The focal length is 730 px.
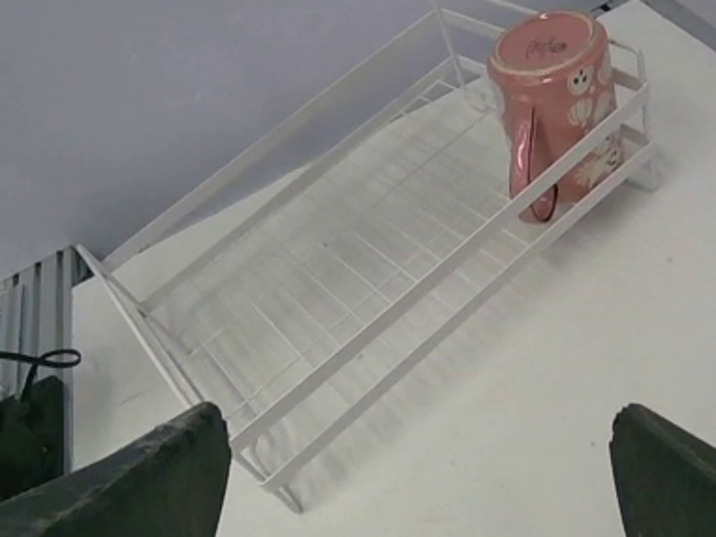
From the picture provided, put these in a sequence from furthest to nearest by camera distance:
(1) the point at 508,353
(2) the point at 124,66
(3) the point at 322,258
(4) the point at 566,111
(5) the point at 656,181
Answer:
(2) the point at 124,66 > (3) the point at 322,258 > (5) the point at 656,181 > (1) the point at 508,353 > (4) the point at 566,111

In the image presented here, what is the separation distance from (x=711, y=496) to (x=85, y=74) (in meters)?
0.80

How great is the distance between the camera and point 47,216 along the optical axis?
87.0 cm

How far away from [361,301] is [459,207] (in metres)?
0.13

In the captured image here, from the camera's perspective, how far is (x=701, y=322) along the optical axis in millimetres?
501

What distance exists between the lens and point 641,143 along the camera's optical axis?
567 millimetres

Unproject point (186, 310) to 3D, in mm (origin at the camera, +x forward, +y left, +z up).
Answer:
(736, 166, -43)

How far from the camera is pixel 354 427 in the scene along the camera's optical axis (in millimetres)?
559

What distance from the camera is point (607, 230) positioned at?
59.5 centimetres

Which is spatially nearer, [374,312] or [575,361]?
[575,361]

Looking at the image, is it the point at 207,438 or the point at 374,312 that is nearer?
the point at 207,438

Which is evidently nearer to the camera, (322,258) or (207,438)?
(207,438)

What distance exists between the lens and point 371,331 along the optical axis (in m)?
0.50

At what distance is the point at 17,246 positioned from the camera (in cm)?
88.4

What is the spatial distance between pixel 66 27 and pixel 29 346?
325mm

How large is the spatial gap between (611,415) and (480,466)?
97 mm

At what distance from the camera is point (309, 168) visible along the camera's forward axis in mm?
777

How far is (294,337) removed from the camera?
2.140 feet

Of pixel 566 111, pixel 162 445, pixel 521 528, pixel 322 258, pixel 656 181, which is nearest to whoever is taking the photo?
pixel 162 445

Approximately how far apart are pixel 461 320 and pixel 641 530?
0.41 meters

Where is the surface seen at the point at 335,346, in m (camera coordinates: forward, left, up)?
(0.624, 0.018, -0.067)

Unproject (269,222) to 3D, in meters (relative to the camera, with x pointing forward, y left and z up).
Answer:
(0.785, 0.091, 0.047)

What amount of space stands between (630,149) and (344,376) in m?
0.29
